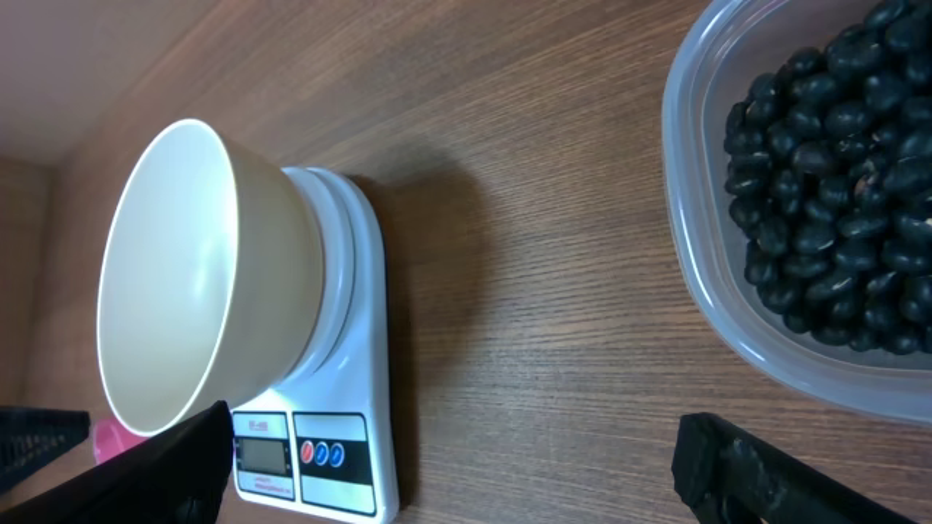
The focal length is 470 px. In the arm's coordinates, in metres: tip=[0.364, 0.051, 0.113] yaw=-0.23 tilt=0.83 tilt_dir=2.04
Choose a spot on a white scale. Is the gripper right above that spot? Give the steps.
White scale: at (312, 428)
Spot straight below the gripper: (635, 388)
Error right in the image: about -0.185 m
Error up in the image: about -0.033 m
Image right, in the arm's axes = (cos(yaw), sin(yaw)) = (cos(-0.23), sin(-0.23)) = (0.974, -0.228)
Image up, in the arm's axes = (-sin(yaw), cos(yaw)) = (0.228, 0.974)
Move = error right * image right + error up * image up = -0.185 * (0.974, -0.228) + (-0.033) * (0.228, 0.974) = (-0.188, 0.010) m
New position = tip + move = (0.364, 0.051) + (-0.188, 0.010) = (0.176, 0.061) m
Distance to move = sqrt((-0.188)^2 + 0.010^2) = 0.188 m
Lined up (within 0.02 m)? 0.188 >= 0.02, so no
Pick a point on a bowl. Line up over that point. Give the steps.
Bowl: at (746, 35)
Spot straight below the gripper: (635, 388)
Error right in the image: about 0.054 m
Error up in the image: about 0.101 m
Image right, in the arm's axes = (cos(yaw), sin(yaw)) = (cos(-0.23), sin(-0.23)) = (0.974, -0.228)
Image up, in the arm's axes = (-sin(yaw), cos(yaw)) = (0.228, 0.974)
Move = error right * image right + error up * image up = 0.054 * (0.974, -0.228) + 0.101 * (0.228, 0.974) = (0.076, 0.086) m
New position = tip + move = (0.364, 0.051) + (0.076, 0.086) = (0.440, 0.137) m
Distance to move = sqrt(0.076^2 + 0.086^2) = 0.115 m
Lined up before the move (within 0.02 m)? 0.115 >= 0.02, so no
